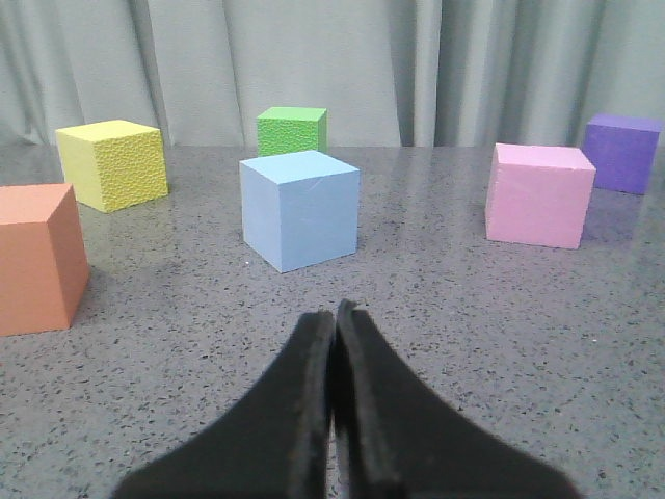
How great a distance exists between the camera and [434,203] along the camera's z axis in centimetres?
45.0

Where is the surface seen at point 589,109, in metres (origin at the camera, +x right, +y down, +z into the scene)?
(0.329, -0.150, 0.660)

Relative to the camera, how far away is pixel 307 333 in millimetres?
106

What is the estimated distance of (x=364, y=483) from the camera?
2.68 inches

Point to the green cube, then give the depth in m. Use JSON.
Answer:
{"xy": [292, 130], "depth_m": 0.489}

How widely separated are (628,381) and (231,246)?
0.250 meters

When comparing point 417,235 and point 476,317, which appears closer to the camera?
point 476,317

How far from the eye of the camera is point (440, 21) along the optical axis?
598 mm

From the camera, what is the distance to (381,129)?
0.633 meters

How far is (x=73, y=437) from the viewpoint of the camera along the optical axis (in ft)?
0.661

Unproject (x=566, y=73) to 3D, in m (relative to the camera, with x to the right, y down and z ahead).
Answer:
(0.283, -0.186, 0.624)

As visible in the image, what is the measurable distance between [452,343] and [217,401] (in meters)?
0.119

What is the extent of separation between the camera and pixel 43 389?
22.6cm

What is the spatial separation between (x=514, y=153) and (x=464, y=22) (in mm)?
303

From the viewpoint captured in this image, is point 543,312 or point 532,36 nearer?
point 543,312

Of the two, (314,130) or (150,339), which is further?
(314,130)

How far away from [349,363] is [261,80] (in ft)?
1.831

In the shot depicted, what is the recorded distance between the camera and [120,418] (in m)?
0.211
